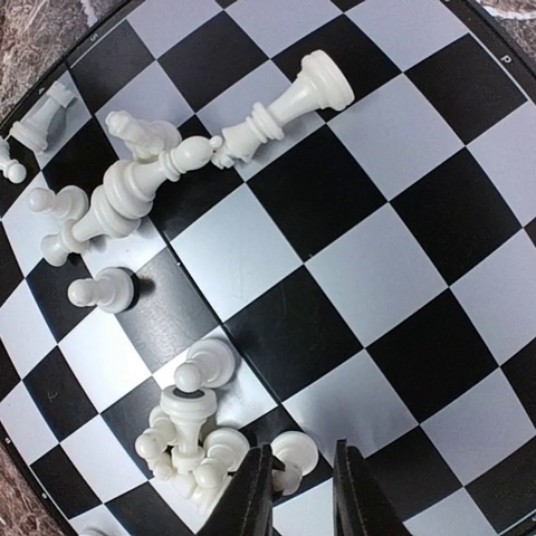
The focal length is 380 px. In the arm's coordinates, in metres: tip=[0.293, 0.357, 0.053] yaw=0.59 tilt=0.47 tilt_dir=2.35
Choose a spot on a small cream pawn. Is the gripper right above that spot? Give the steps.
Small cream pawn: pixel (294, 447)
Going straight down, the gripper lands at: (309, 435)
Offset right in the image ~ -0.004 m
Offset up in the image ~ -0.003 m
Image right, in the arm's axes = (cos(yaw), sin(yaw)) = (cos(0.59), sin(0.59)) = (0.831, 0.556)
Image up, in the arm's axes = (-sin(yaw), cos(yaw)) = (-0.556, 0.831)
Move = offset right * image right + offset up * image up = -0.004 * (0.831, 0.556) + (-0.003) * (-0.556, 0.831) = (-0.002, -0.005) m
Target = tip + move = (0.293, 0.357) + (-0.002, -0.005) = (0.291, 0.352) m
Distance to move = sqrt((-0.002)**2 + (-0.005)**2) = 0.005 m
Lined up (within 0.02 m)? 0.005 < 0.02, so yes
